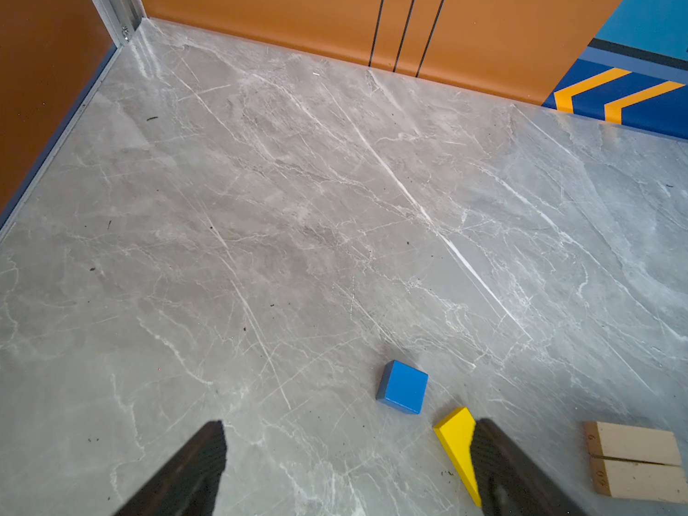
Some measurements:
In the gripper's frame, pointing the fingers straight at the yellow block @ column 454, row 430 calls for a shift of 8.6 cm right and 13.8 cm down.
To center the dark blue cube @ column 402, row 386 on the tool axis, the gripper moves 4.3 cm right and 10.3 cm down.
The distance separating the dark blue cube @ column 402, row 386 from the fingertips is 16.0 cm.
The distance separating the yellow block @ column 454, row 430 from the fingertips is 19.3 cm.
